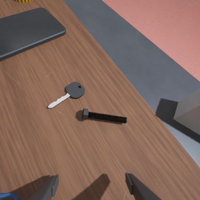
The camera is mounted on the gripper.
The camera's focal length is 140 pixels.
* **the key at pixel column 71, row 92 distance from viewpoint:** 18.0 cm.
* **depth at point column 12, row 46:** 18.7 cm.
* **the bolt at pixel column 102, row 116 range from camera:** 16.9 cm.
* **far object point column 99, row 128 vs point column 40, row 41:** Point column 40, row 41.
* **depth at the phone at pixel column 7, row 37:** 19.2 cm.
